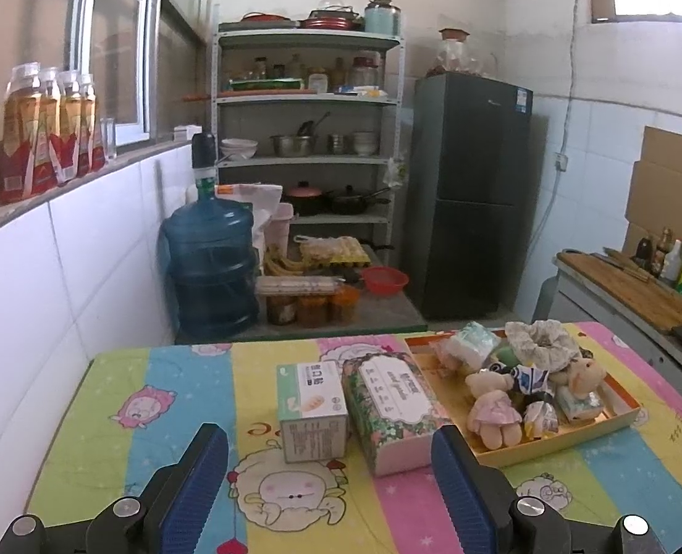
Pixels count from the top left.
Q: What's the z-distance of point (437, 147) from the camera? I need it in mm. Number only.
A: 1948
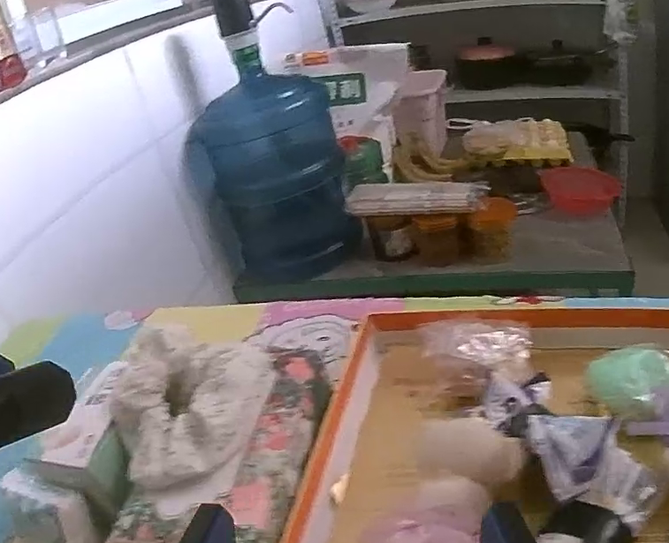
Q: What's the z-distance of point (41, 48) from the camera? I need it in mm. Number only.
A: 670
